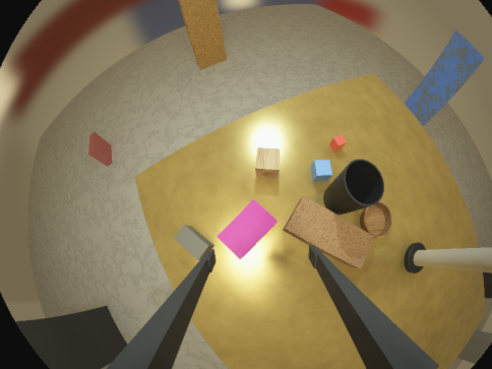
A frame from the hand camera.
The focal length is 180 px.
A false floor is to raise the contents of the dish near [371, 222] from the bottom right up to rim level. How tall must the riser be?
2.5cm.
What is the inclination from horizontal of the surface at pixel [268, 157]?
0°.
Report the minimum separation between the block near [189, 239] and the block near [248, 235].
2.9cm.
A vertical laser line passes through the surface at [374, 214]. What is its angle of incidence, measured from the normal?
0°.
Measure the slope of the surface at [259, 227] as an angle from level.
0°.
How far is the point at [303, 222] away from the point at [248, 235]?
11.3cm.
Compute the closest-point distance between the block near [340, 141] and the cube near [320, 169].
5.5cm.
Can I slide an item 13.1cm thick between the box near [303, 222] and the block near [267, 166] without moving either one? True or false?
False.
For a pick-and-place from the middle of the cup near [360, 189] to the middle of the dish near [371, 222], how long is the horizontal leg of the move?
11.7cm.
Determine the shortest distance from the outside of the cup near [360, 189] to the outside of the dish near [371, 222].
3.1cm.
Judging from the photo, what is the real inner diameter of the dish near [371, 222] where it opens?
8.3cm.
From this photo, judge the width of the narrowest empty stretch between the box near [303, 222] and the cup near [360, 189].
1.0cm.
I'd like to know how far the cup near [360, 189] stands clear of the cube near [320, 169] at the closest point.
1.3cm.
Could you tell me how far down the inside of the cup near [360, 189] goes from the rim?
12.5cm.
